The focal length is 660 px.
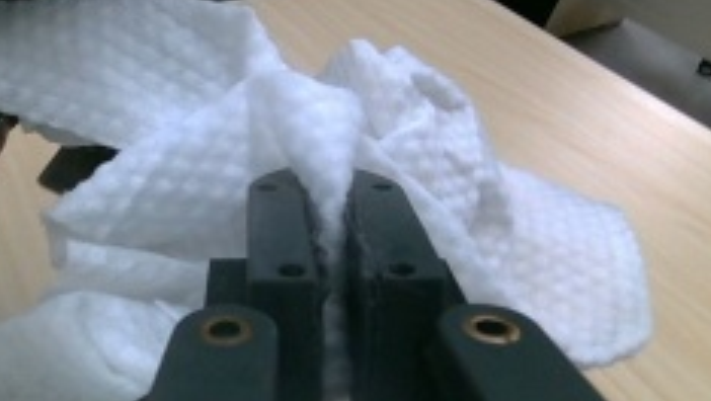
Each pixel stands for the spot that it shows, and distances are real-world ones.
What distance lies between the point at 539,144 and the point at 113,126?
1.257 ft

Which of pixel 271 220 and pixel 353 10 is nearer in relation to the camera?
pixel 271 220

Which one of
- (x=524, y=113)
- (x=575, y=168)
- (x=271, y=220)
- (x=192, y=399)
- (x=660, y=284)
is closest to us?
(x=192, y=399)

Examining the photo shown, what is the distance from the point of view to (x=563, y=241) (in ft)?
0.354

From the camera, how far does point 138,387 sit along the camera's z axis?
3.34 inches

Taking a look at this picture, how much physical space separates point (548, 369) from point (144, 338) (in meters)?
0.053

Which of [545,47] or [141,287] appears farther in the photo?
[545,47]

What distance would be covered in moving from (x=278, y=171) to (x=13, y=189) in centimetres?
28.9

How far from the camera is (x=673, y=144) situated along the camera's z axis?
473 millimetres

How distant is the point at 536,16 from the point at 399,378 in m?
1.410

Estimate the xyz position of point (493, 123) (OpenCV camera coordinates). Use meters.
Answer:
(0.090, -0.052, 0.455)

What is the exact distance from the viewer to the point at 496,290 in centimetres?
9.7

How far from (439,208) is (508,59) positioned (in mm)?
454

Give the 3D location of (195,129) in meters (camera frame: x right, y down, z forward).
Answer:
(-0.023, -0.010, 0.094)

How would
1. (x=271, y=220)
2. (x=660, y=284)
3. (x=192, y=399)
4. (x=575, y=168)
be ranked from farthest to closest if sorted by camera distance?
(x=575, y=168) > (x=660, y=284) > (x=271, y=220) > (x=192, y=399)

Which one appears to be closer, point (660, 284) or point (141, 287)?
point (141, 287)

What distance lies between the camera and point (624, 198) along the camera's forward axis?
41.6cm

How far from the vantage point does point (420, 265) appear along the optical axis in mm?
76

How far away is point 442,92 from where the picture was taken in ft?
0.396

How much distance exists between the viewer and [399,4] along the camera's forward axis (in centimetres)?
57.3

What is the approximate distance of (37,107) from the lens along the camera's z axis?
0.307 ft

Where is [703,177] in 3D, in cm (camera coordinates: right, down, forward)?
(21.6, -1.5, 44.7)

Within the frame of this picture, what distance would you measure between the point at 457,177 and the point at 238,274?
43mm
